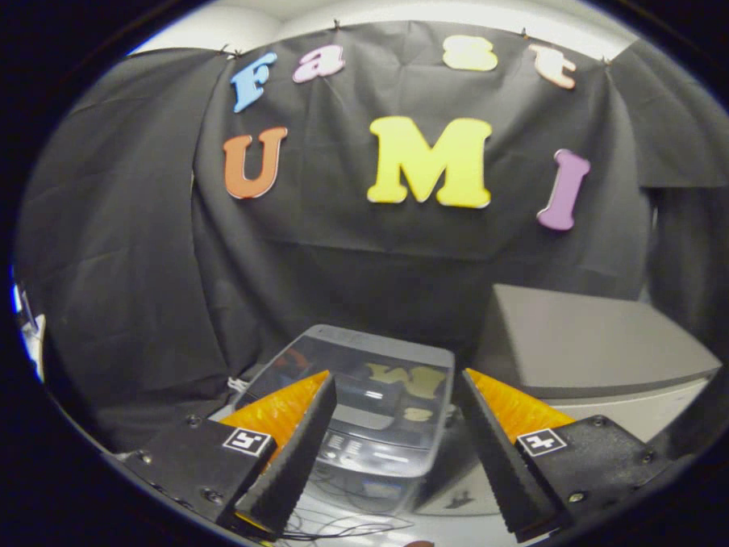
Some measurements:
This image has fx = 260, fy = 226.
Q1. Can you tell how far point (330,282) is from the camera?
A1. Somewhere near 65.3 centimetres.

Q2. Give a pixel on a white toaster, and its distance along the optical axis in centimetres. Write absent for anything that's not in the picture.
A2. absent

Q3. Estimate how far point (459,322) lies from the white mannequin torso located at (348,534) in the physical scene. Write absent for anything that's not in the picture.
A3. absent

